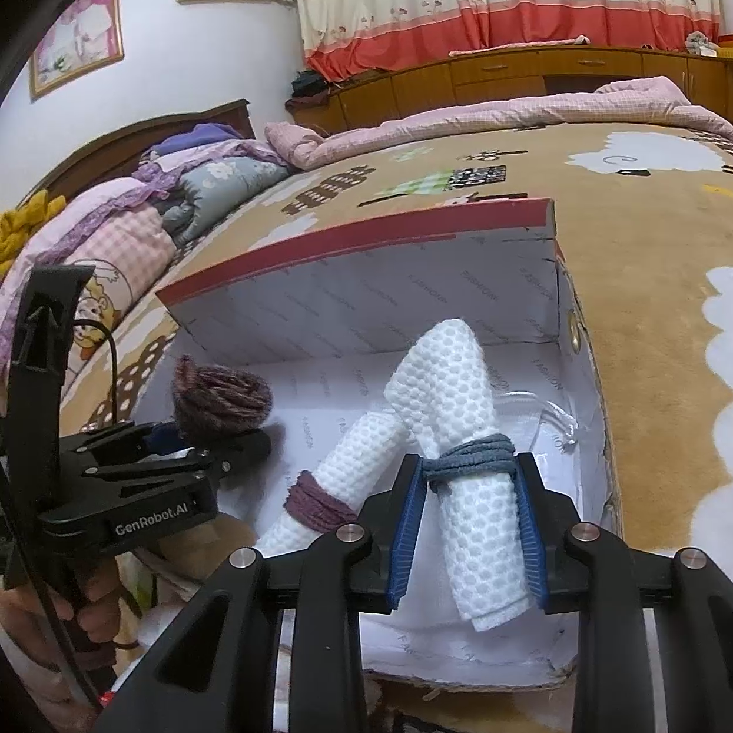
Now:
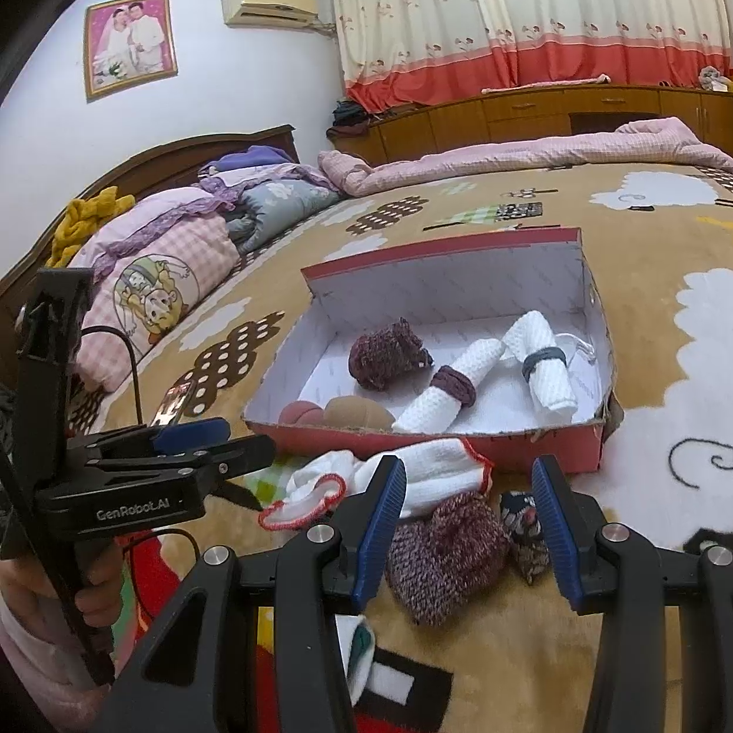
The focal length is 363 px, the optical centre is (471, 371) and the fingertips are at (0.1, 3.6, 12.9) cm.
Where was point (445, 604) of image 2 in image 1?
out of view
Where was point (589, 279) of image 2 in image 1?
[568, 296]
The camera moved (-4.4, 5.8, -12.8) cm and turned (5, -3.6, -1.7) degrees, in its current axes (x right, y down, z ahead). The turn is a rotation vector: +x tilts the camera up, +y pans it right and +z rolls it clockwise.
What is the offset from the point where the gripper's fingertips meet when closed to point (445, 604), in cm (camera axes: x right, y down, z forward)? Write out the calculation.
Match in image 1: out of view, so can't triangulate
Depth ~ 15.4 cm
Right of the camera ~ -1.3 cm
Down from the camera ~ 11.6 cm
Offset = (right, down, depth) - fingertips = (-1.3, 11.6, 15.4) - (0.1, 3.6, 12.9) = (-1.4, 8.0, 2.5) cm
Would the fingertips close on that exact spot? no
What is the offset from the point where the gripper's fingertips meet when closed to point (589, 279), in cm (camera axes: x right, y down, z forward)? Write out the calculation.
Match in image 1: (568, 296)
Lens distortion: too large to triangulate
Depth ~ 27.4 cm
Right of the camera ~ 9.4 cm
Down from the camera ~ -7.4 cm
Offset = (right, down, depth) - fingertips = (9.4, -7.4, 27.4) - (0.1, 3.6, 12.9) = (9.3, -11.0, 14.5) cm
Would the fingertips close on that exact spot? no
